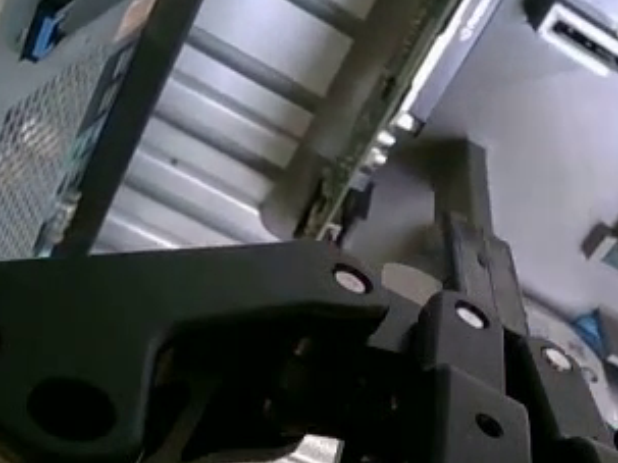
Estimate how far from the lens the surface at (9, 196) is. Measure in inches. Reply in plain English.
The distance between the lens and the surface at (9, 196) is 11.1in.

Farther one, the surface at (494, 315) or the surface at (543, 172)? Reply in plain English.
Between the surface at (494, 315) and the surface at (543, 172), the one lying at greater depth is the surface at (543, 172).

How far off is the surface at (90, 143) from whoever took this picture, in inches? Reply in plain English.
Measured from the camera, the surface at (90, 143) is 14.3in away.

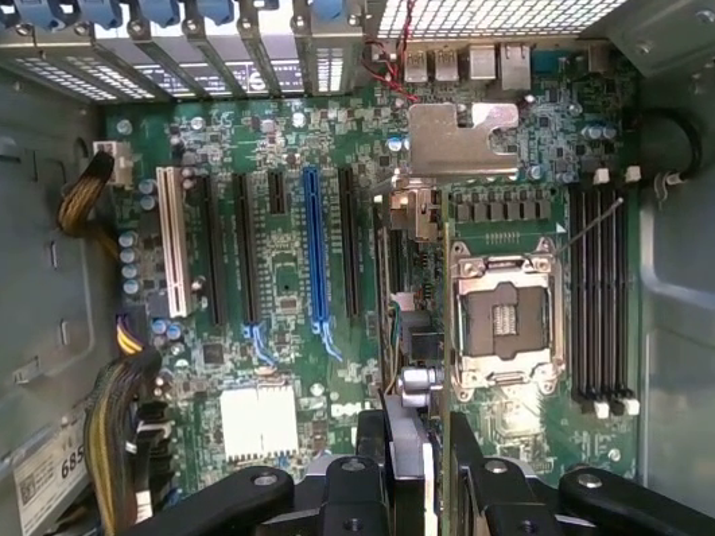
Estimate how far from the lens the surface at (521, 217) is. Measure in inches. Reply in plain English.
The distance between the lens and the surface at (521, 217) is 12.7in.

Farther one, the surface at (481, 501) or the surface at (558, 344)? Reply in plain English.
Between the surface at (481, 501) and the surface at (558, 344), the one lying at greater depth is the surface at (558, 344).

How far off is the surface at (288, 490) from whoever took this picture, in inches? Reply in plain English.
Measured from the camera, the surface at (288, 490) is 4.2in away.

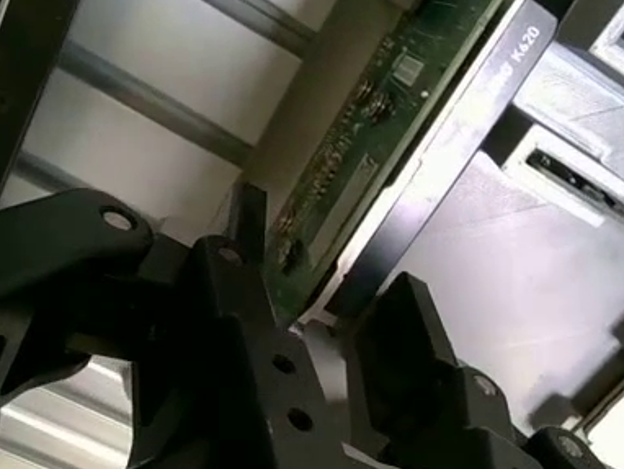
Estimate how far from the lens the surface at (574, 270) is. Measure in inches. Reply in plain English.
The distance between the lens and the surface at (574, 270) is 8.6in.

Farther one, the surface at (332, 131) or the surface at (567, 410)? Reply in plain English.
Between the surface at (332, 131) and the surface at (567, 410), the one lying at greater depth is the surface at (567, 410).

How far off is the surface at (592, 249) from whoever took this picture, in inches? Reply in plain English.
Measured from the camera, the surface at (592, 249) is 8.5in away.

